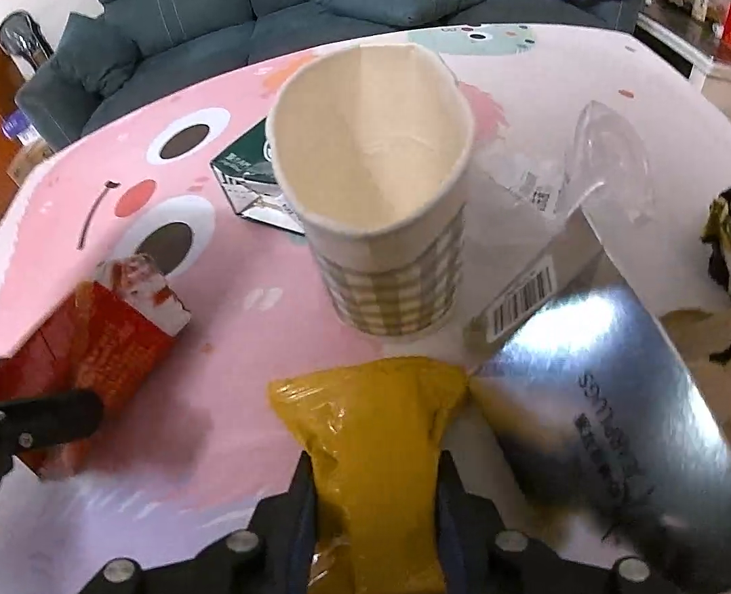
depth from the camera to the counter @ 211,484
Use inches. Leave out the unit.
5
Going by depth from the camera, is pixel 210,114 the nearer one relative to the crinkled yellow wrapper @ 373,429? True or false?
false
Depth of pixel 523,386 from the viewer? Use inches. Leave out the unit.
4
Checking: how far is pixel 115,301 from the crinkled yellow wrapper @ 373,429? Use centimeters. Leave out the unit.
11
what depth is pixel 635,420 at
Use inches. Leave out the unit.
3
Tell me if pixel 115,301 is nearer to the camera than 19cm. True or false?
true
